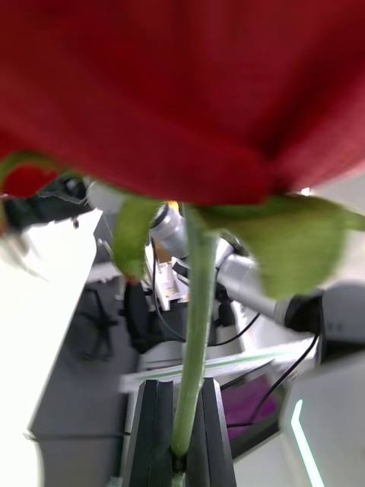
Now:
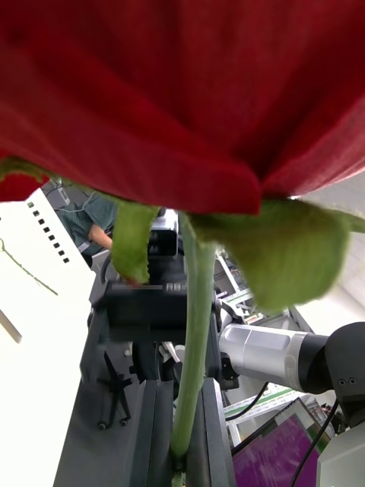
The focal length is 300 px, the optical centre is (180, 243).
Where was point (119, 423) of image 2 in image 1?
[103, 358]
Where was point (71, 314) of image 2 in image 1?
[74, 242]
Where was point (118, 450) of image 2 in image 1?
[97, 380]
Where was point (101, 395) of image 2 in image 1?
[88, 330]
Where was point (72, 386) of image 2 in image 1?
[69, 306]
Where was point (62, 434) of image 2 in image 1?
[57, 345]
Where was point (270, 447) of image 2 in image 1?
[238, 396]
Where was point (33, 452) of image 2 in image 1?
[31, 352]
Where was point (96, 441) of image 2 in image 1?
[79, 369]
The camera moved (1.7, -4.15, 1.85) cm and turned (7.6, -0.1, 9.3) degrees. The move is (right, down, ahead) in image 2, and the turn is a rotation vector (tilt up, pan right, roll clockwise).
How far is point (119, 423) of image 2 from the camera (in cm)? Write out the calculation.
Match in image 1: (103, 358)
Lens distortion: small
Without the rotation = (103, 358) rotated by (-7.6, 0.1, -9.3) degrees = (123, 418)
Disparity in y = 418 − 423 = -5 px, too small to triangulate
Depth ≈ 243.8 cm
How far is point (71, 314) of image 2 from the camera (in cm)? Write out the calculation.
Match in image 1: (74, 242)
Lens distortion: small
Without the rotation = (74, 242) rotated by (-7.6, 0.1, -9.3) degrees = (78, 299)
Disparity in y = 299 − 314 = -15 px
Pixels from centre = 299 − 243 = 56 px
Depth = (focal length × move down − pixels from centre × move ahead) / disparity = (300 × (-4.15) − 56 × 1.85) / (-15) = (-1245 − 103.6) / (-15) = -1348.6 / (-15) = 89.9 cm
